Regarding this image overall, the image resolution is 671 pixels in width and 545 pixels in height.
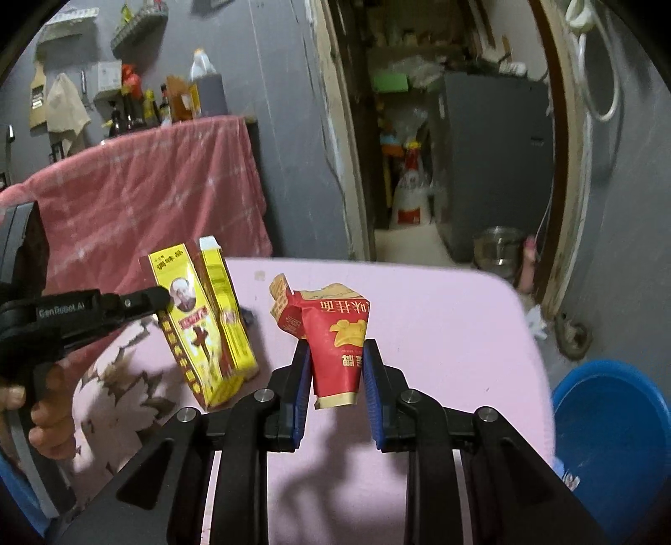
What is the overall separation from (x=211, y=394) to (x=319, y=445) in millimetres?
83

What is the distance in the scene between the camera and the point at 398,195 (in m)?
1.511

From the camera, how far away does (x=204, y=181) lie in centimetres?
44.5

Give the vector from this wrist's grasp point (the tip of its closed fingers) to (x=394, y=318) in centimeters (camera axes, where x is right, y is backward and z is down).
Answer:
(5.3, -9.3, -0.2)

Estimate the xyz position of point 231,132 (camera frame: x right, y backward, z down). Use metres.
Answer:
(-0.242, -0.509, -0.351)

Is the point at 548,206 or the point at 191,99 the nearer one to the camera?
the point at 191,99

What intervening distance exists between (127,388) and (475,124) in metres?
1.171

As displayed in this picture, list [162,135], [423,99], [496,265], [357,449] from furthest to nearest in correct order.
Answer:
[423,99] > [496,265] > [162,135] > [357,449]

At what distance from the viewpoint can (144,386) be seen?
0.597ft

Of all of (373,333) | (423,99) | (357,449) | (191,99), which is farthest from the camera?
(423,99)

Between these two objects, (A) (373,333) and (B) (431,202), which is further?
(B) (431,202)

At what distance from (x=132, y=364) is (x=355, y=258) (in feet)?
2.220

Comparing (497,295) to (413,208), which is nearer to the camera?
(497,295)

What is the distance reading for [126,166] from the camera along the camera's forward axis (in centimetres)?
27.5

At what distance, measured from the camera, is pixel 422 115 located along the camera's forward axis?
1.396 metres

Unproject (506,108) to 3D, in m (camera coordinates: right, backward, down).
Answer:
(0.675, -0.662, -0.665)

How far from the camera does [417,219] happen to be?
1.533 metres

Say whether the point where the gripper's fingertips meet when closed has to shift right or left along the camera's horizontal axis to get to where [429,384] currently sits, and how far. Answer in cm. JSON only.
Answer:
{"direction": "right", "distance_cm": 6.5}

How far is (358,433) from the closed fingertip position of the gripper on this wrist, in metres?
0.061

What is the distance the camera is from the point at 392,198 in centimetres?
155.5

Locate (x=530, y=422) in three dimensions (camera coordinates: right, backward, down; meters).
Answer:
(0.126, -0.108, 0.092)

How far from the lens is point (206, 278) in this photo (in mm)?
187

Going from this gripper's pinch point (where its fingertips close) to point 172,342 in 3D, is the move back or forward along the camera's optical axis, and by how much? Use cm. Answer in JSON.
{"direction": "forward", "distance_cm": 2.9}

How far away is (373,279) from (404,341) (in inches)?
3.75

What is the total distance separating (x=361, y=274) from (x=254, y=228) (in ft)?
1.380

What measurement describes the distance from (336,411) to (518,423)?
0.123 m

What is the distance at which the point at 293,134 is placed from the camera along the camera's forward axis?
61.9 cm
